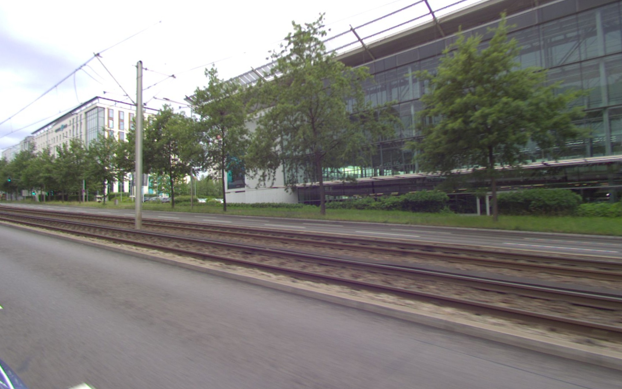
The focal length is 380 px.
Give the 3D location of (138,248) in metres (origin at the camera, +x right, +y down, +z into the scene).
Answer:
(-4.94, 1.50, 10.62)

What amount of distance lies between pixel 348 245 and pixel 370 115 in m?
17.9

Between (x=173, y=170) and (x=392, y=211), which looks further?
(x=173, y=170)

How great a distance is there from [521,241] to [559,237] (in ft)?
12.7

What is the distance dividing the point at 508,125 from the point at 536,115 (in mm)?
2126

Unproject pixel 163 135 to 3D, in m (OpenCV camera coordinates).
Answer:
(-16.24, -6.24, 40.52)

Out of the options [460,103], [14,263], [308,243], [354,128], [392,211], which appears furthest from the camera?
[392,211]

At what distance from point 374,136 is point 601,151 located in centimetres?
1707

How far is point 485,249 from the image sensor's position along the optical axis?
10.3 metres

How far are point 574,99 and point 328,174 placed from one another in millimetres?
16330

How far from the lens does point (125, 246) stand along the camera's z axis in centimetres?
1095

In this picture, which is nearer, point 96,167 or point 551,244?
point 551,244

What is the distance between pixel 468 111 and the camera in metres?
19.0

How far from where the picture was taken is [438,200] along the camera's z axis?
28.8 metres

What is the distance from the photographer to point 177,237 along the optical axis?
13462 millimetres

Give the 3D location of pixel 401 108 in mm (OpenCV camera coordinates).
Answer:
(9714, -8932, 40442)

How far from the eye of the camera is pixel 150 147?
134 ft

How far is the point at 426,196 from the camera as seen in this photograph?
95.9 ft

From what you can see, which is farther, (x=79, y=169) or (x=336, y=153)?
(x=79, y=169)

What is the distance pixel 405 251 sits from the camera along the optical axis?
10.7 m

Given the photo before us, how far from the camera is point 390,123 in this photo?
87.5 feet

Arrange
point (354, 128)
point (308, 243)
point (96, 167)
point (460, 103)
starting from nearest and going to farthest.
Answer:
point (308, 243)
point (460, 103)
point (354, 128)
point (96, 167)

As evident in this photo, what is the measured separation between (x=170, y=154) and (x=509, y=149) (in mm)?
32712
